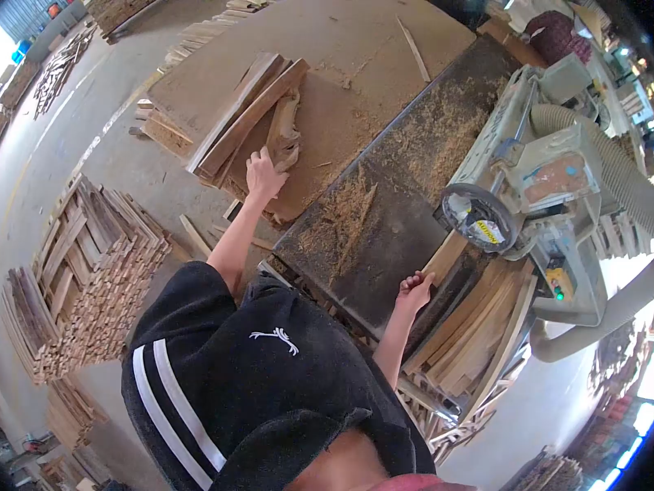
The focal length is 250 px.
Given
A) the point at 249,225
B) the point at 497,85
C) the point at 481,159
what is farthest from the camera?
the point at 497,85

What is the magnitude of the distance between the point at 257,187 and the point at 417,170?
1.489ft

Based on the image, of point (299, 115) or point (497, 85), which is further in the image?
point (497, 85)

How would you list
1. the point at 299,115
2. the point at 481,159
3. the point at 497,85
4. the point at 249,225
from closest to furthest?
the point at 249,225
the point at 481,159
the point at 299,115
the point at 497,85

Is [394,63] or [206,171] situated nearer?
[206,171]

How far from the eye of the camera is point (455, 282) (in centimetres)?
62.8

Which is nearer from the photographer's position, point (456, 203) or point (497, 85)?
point (456, 203)

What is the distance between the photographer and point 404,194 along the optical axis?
67.4cm

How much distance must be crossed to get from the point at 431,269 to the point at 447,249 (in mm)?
78

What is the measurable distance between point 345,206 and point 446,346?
502 mm

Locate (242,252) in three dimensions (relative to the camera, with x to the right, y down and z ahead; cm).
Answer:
(-15.8, 1.3, 45.5)

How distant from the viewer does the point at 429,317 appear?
620mm

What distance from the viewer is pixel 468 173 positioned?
1.830 feet

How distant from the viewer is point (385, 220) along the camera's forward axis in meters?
0.68

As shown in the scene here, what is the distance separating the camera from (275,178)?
22.59 inches

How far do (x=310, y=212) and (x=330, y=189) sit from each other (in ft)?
0.27

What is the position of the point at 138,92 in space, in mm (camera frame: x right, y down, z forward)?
(-1473, -1206, 1277)

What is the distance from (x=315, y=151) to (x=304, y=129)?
7.8cm

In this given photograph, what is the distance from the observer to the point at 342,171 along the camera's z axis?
67.2 cm

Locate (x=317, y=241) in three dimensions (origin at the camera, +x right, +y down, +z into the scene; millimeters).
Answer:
(-23, -9, 641)

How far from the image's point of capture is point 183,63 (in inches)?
25.64

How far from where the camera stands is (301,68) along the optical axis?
64.7 centimetres

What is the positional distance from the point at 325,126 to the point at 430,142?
33.4 cm
